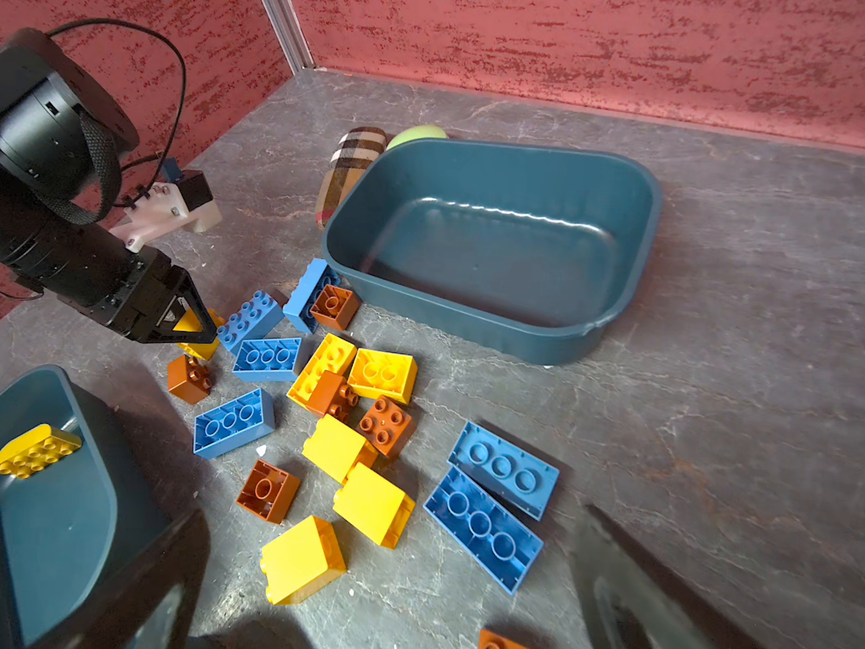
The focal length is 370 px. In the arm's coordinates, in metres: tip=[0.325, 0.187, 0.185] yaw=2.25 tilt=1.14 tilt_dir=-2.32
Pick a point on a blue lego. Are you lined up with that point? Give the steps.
Blue lego: pixel (495, 463)
Where the gripper would land, going straight down: (460, 583)
Error right in the picture ≈ 0.033 m
Error up in the picture ≈ 0.061 m
Picture right, in the arm's axes = (cos(yaw), sin(yaw)) = (cos(2.25), sin(2.25)) = (-0.628, 0.778)
Picture up, in the arm's axes = (-sin(yaw), cos(yaw)) = (-0.778, -0.628)
Move = error right × picture right + error up × picture up = 0.033 × (-0.628, 0.778) + 0.061 × (-0.778, -0.628) = (-0.068, -0.013) m
Target = tip + move = (0.325, 0.187) + (-0.068, -0.013) = (0.257, 0.174) m
Length of the move = √((-0.068)² + (-0.013)²) = 0.069 m
Lined up (within 0.02 m)? 0.069 ≥ 0.02, so no
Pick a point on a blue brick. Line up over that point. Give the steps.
Blue brick: pixel (476, 520)
Where the gripper would land, going straight down: (460, 583)
Error right in the picture ≈ 0.015 m
Error up in the picture ≈ 0.029 m
Picture right, in the arm's axes = (cos(yaw), sin(yaw)) = (cos(2.25), sin(2.25)) = (-0.628, 0.778)
Picture up, in the arm's axes = (-sin(yaw), cos(yaw)) = (-0.778, -0.628)
Move = error right × picture right + error up × picture up = 0.015 × (-0.628, 0.778) + 0.029 × (-0.778, -0.628) = (-0.032, -0.007) m
Target = tip + move = (0.325, 0.187) + (-0.032, -0.007) = (0.293, 0.180) m
Length of the move = √((-0.032)² + (-0.007)²) = 0.033 m
Lined up already (within 0.02 m)? 0.033 ≥ 0.02, so no
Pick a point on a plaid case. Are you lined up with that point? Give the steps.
Plaid case: pixel (363, 143)
Where the gripper would land, going straight down: (460, 583)
Error right in the picture ≈ -0.055 m
Error up in the picture ≈ 0.412 m
Picture right, in the arm's axes = (cos(yaw), sin(yaw)) = (cos(2.25), sin(2.25)) = (-0.628, 0.778)
Picture up, in the arm's axes = (-sin(yaw), cos(yaw)) = (-0.778, -0.628)
Move = error right × picture right + error up × picture up = -0.055 × (-0.628, 0.778) + 0.412 × (-0.778, -0.628) = (-0.286, -0.302) m
Target = tip + move = (0.325, 0.187) + (-0.286, -0.302) = (0.039, -0.115) m
Length of the move = √((-0.286)² + (-0.302)²) = 0.416 m
Lined up (within 0.02 m)? 0.416 ≥ 0.02, so no
